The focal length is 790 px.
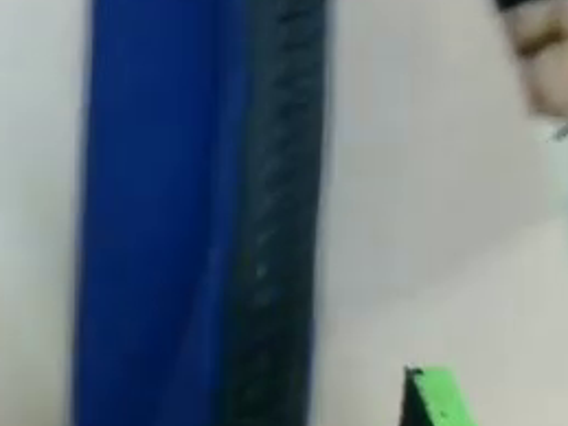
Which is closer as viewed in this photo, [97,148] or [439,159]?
[97,148]

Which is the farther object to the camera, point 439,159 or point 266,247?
point 439,159

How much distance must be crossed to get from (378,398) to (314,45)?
0.16 metres

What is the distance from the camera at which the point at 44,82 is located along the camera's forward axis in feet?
0.89

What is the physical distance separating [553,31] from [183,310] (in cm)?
26.8

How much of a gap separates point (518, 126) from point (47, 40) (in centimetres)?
19.6

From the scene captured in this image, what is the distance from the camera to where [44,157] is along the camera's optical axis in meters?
0.27

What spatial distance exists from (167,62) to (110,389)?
10.4 centimetres

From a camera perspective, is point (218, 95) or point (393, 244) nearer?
point (218, 95)

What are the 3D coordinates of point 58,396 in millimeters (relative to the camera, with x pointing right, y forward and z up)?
(-80, 273, -67)

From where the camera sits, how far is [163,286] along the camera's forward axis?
9.05 inches

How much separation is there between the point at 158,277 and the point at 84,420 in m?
0.06

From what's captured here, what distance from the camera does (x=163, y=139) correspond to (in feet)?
0.77

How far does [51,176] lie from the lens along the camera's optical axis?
0.893 feet

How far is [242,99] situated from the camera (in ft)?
0.65

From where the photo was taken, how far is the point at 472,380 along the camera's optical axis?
324 millimetres

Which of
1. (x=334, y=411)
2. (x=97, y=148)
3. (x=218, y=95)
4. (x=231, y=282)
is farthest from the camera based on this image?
(x=334, y=411)

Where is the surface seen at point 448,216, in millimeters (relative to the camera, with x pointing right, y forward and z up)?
(67, 320, -2)

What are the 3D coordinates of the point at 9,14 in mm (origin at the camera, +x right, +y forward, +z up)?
(-97, 267, 72)

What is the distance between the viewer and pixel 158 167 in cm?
23.7

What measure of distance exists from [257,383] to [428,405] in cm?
8.1

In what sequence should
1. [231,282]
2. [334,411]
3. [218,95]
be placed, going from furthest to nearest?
[334,411] > [218,95] > [231,282]

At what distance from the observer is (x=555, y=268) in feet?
1.11
